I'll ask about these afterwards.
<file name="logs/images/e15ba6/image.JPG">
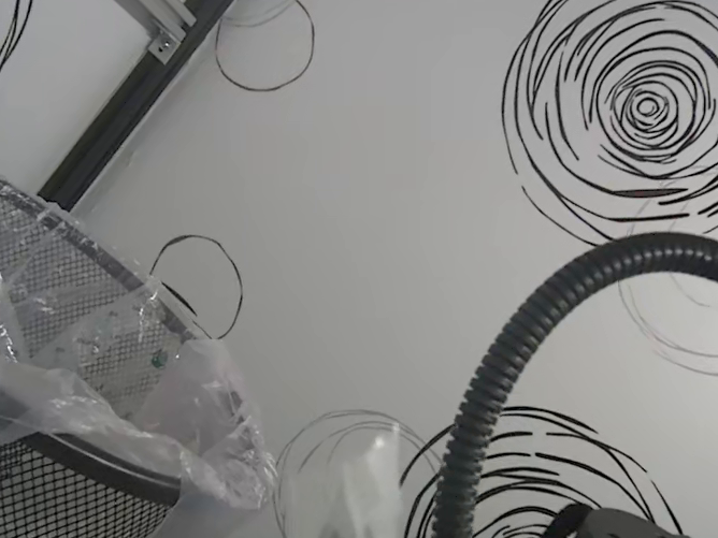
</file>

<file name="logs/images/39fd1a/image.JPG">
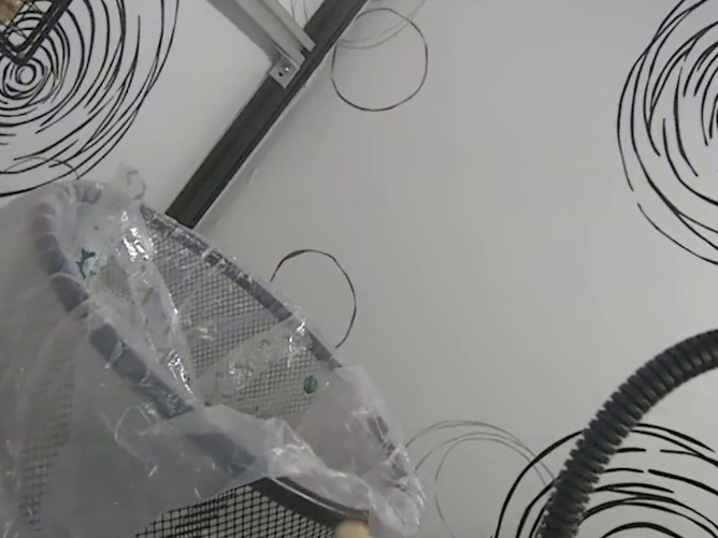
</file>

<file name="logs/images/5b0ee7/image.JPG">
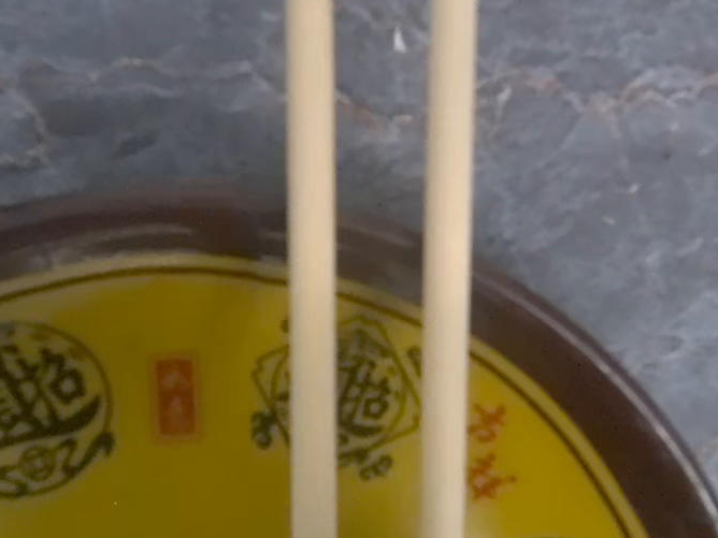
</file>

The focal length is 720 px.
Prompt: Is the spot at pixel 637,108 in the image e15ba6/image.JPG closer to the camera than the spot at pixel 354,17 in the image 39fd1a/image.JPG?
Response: yes

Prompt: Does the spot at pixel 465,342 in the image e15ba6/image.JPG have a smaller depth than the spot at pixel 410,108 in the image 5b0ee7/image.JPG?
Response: no

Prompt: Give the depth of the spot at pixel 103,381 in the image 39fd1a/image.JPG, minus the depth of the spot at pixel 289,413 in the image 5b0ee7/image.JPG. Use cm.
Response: 15.8

